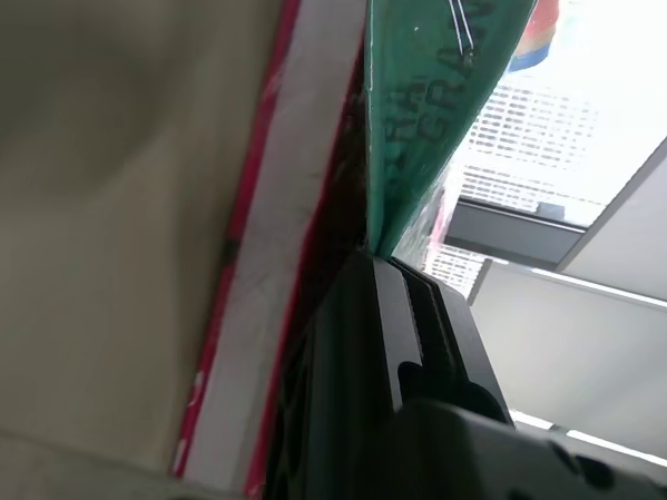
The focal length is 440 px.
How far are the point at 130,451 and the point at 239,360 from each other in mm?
41

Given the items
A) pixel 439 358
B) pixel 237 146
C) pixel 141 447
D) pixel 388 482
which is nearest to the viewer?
pixel 388 482

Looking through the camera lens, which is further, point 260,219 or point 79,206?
point 260,219

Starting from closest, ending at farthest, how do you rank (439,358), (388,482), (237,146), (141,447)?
(388,482)
(439,358)
(141,447)
(237,146)

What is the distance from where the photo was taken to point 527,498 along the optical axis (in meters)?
0.044

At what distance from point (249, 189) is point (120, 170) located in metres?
0.045

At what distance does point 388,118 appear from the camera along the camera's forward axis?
9.5 cm

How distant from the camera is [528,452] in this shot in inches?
1.90

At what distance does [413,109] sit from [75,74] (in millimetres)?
74

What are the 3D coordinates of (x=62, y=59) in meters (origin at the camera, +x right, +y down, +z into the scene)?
(-0.057, -0.040, 0.092)

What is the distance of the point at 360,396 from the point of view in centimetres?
6.4

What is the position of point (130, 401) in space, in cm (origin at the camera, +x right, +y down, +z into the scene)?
(-4.7, 3.5, 10.1)

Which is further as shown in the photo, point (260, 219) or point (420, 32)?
point (260, 219)

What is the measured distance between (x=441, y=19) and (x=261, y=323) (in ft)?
0.321

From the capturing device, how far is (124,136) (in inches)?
4.08

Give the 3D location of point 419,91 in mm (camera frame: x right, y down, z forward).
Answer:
(18, -34, 94)

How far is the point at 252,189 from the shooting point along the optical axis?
0.142 metres

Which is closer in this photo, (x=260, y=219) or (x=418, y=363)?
(x=418, y=363)

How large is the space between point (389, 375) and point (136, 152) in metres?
0.082

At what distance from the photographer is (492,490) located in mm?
43

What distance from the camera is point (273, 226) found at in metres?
0.142

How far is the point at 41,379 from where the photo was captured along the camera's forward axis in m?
0.083

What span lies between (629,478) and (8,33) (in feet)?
0.407
